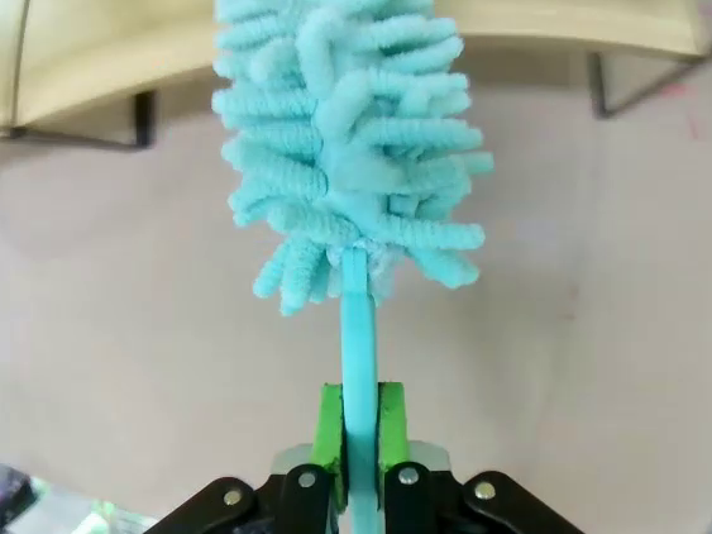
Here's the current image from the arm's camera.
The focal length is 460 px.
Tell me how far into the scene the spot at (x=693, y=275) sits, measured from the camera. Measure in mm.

311 millimeters

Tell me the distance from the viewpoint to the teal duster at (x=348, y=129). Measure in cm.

10.6 centimeters

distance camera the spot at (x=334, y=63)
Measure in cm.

10.5 centimeters

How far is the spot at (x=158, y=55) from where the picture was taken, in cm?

20.8 centimeters

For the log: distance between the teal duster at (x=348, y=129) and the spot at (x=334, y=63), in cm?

1.8 centimeters

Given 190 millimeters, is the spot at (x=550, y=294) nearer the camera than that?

No

